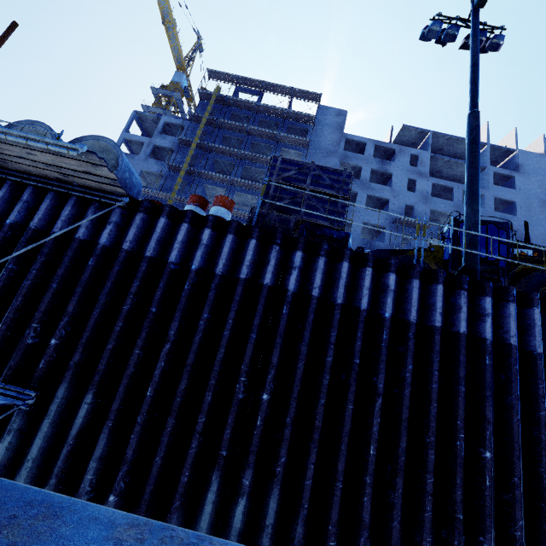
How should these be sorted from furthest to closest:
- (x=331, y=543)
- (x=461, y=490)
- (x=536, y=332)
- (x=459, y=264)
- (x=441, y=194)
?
1. (x=441, y=194)
2. (x=459, y=264)
3. (x=536, y=332)
4. (x=461, y=490)
5. (x=331, y=543)

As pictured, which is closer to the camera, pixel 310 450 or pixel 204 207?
pixel 310 450

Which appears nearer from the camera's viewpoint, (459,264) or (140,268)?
(140,268)

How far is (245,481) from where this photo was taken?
4.48 m

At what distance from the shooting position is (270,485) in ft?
14.8

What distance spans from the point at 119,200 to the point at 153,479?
5363mm

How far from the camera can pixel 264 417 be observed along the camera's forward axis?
4.77 m

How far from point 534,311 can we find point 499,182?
44161 millimetres

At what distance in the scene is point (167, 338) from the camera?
5105mm

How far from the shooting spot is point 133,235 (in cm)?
571

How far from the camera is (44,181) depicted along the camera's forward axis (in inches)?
230

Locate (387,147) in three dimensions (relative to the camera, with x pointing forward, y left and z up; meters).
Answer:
(36.72, -15.43, 16.93)

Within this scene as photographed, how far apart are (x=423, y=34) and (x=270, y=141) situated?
27.0 m

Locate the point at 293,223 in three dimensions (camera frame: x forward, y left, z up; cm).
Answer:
(682, -52, 125)

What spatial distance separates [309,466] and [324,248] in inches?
157

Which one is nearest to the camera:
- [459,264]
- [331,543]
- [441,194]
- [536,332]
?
[331,543]

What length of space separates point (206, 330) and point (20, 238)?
4.45m

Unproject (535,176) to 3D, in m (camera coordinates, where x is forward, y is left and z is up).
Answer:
(36.31, -34.89, 12.88)

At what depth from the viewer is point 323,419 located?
4836 mm

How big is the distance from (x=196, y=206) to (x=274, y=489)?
6.18 m

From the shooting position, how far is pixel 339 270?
5.71 m

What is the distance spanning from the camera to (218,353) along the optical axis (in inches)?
199

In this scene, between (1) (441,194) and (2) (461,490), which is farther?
(1) (441,194)
